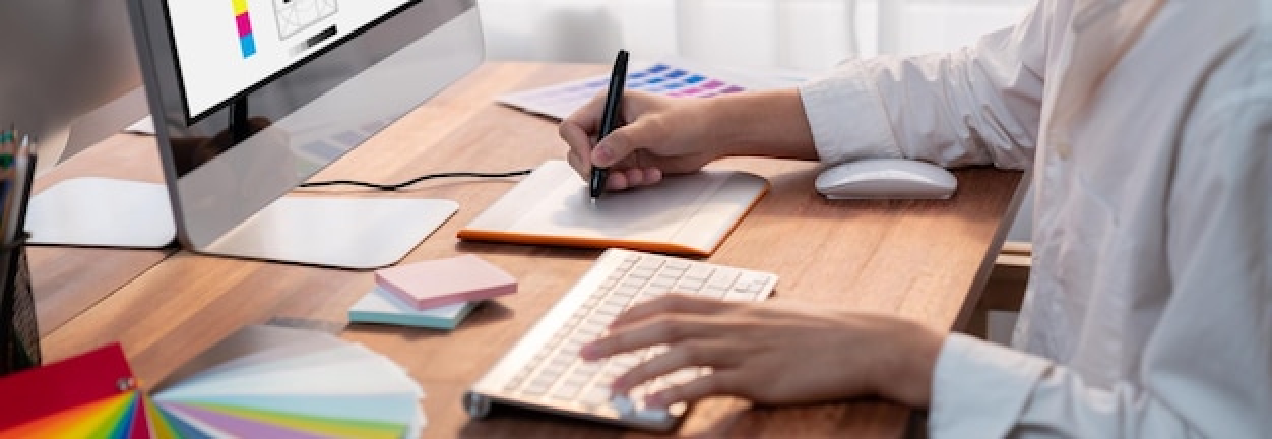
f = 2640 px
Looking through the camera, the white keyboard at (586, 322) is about 182 centimeters away.
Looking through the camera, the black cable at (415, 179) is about 218 centimeters away.
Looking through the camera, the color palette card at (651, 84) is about 236 centimeters away.
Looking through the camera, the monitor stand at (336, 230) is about 206 centimeters away.
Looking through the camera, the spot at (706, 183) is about 210 centimeters away.
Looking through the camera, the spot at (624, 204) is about 206 centimeters away.
